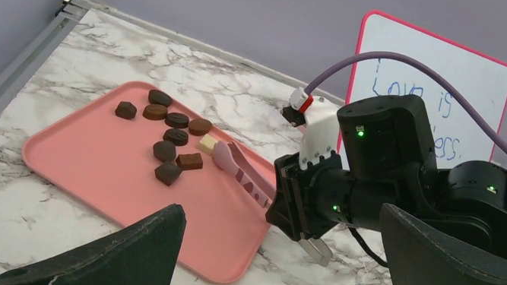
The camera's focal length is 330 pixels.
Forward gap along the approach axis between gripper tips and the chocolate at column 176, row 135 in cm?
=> 27.1 cm
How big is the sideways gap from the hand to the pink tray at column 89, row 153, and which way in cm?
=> 26.1 cm to the left
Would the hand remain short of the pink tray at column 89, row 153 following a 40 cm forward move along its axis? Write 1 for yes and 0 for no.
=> 0
